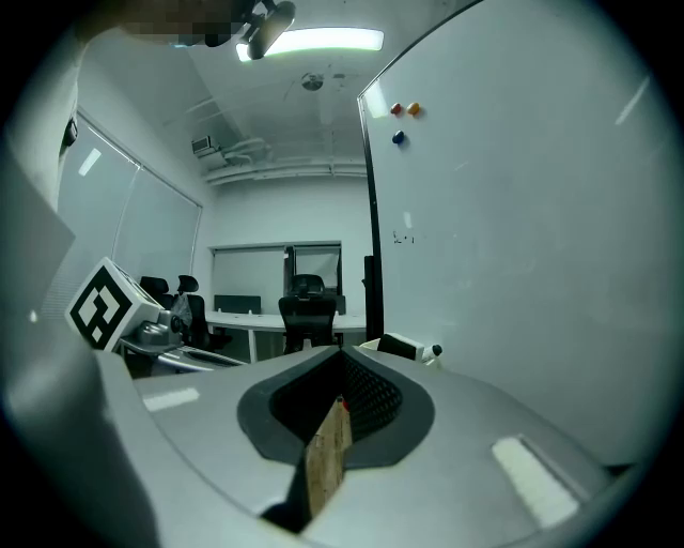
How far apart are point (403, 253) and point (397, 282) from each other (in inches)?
2.08

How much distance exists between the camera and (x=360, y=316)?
6.512 ft

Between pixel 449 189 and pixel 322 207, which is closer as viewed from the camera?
pixel 449 189

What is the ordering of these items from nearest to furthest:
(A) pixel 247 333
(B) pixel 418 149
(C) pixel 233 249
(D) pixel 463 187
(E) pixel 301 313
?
(D) pixel 463 187, (B) pixel 418 149, (E) pixel 301 313, (A) pixel 247 333, (C) pixel 233 249

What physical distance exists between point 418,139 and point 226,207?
9.769 feet

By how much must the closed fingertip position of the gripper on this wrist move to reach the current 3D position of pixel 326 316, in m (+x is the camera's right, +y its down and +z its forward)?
(-0.140, 0.351, 1.306)

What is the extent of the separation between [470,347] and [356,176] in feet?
8.21

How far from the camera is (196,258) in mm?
1913

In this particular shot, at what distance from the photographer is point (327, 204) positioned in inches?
89.29

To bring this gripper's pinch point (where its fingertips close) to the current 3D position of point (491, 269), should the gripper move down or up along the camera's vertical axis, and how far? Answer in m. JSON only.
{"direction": "up", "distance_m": 0.055}

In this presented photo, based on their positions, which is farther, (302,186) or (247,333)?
(302,186)

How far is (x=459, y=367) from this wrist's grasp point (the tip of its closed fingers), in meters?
0.20

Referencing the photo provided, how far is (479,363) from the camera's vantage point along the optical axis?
0.501 feet

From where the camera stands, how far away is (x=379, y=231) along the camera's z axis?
32.3cm

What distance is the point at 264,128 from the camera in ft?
5.86

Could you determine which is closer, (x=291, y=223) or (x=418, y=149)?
(x=418, y=149)

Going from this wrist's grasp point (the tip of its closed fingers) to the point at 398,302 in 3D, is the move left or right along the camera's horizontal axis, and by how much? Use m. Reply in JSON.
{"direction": "right", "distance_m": 0.106}

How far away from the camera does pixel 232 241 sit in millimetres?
2175

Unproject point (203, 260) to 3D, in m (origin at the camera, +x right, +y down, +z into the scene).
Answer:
(-2.166, -0.165, 2.055)

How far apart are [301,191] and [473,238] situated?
2.54 meters

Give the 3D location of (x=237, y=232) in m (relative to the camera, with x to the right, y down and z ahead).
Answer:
(-1.612, -0.590, 2.191)

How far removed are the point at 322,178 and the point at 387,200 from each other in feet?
7.93

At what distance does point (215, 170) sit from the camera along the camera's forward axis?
1.93 metres

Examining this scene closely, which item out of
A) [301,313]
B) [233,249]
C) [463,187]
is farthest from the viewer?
[233,249]

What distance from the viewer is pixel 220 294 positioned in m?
2.04

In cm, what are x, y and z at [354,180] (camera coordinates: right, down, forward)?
(17.7, -141.3, 231.5)

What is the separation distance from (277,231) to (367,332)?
2.25m
